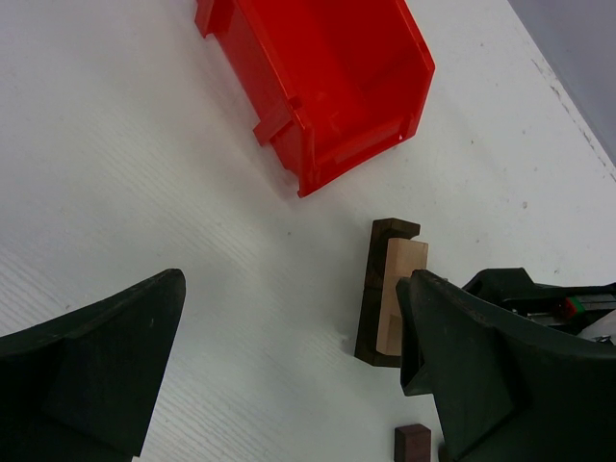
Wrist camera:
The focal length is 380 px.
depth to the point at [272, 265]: 11.5 in.
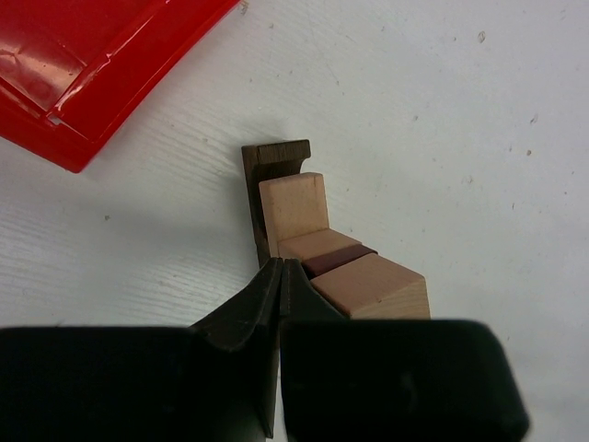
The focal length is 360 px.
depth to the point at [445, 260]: 11.8 in.
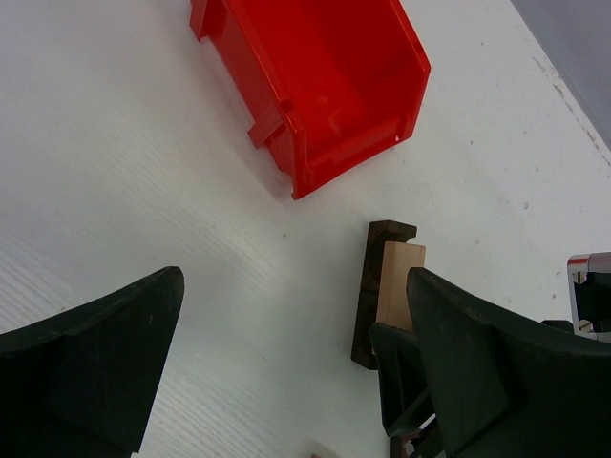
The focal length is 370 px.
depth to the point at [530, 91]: 16.5 in.
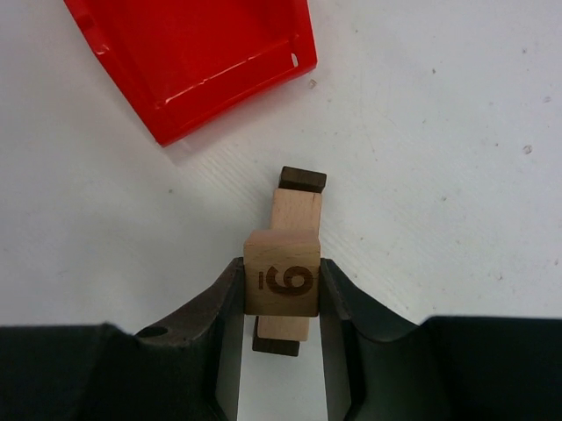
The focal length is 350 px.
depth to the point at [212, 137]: 9.5 in.
